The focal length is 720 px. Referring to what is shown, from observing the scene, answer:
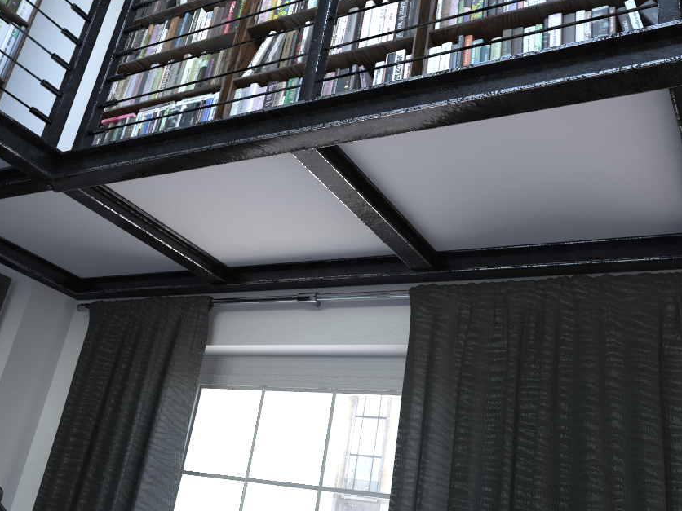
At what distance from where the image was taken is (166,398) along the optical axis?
2.70m

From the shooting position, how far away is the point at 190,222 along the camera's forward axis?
8.30 feet

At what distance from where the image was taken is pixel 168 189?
7.58 ft

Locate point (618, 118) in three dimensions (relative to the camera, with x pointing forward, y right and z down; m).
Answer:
(1.63, 0.62, -0.31)

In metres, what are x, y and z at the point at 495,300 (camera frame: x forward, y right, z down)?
(2.25, 0.47, 0.14)

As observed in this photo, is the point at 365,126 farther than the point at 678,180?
No

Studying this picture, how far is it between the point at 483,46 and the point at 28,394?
2.36 meters

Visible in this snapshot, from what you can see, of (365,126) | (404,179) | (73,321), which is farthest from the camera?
(73,321)

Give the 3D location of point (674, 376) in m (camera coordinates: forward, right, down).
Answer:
(1.94, 0.87, 0.32)

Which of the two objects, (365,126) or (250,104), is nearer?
(365,126)

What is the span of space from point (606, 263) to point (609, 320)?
19cm

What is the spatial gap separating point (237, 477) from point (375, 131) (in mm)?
1582

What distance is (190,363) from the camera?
2753 millimetres

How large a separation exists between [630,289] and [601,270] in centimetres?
16

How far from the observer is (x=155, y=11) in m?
3.62

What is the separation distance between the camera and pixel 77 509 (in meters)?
2.67

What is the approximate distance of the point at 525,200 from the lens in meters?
2.03

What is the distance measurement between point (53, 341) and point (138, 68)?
1386mm

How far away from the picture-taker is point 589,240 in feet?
7.19

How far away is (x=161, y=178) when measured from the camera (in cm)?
224

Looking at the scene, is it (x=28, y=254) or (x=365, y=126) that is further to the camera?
(x=28, y=254)

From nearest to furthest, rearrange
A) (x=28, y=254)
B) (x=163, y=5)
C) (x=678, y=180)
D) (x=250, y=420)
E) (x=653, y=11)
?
1. (x=678, y=180)
2. (x=653, y=11)
3. (x=250, y=420)
4. (x=28, y=254)
5. (x=163, y=5)

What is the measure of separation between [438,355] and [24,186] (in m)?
1.42
